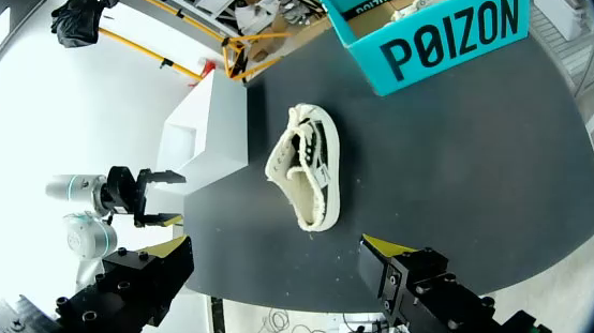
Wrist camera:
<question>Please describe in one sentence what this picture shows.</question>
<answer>A pale shoe lies on a dark tabletop between a white box and a teal box marked "POIZON", with black and yellow gripper parts visible near the lower edge.</answer>
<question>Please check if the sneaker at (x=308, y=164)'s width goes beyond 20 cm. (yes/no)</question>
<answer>No</answer>
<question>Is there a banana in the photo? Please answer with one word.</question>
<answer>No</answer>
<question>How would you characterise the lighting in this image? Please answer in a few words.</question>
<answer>Bright, with a washed-out white area at left.</answer>
